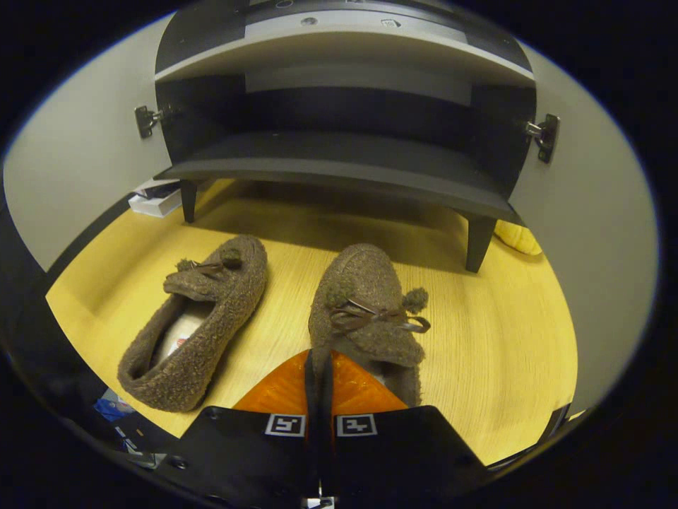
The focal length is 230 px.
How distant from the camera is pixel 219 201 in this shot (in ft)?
1.223

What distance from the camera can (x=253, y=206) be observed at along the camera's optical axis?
35.9 cm

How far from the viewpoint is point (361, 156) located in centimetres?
24.3

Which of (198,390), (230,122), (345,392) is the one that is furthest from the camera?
(230,122)

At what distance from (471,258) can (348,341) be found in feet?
0.735

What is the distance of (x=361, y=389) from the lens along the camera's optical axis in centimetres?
9.3

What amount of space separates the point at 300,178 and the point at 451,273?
224 mm

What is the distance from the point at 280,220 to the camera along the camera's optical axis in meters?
0.330

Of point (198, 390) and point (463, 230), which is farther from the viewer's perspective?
point (463, 230)

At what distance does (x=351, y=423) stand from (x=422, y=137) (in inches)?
17.76

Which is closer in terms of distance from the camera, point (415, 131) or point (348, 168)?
point (348, 168)

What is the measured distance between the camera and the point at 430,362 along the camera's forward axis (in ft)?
0.591

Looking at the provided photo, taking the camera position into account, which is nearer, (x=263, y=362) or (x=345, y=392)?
(x=345, y=392)

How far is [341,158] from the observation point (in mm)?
236

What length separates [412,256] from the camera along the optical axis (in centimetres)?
28.5

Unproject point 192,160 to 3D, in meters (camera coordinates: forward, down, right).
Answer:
(0.251, -0.160, -0.210)

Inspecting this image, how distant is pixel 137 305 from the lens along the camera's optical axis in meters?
0.196

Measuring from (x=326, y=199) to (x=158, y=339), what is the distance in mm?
342

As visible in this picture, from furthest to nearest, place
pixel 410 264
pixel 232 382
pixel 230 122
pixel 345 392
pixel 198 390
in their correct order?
1. pixel 230 122
2. pixel 410 264
3. pixel 232 382
4. pixel 198 390
5. pixel 345 392

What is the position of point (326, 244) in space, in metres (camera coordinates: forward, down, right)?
(0.293, -0.014, -0.016)

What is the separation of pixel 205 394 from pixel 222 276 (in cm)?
12.6

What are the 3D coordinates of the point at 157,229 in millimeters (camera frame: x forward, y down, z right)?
(311, -55, -327)

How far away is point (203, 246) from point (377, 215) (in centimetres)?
27.1
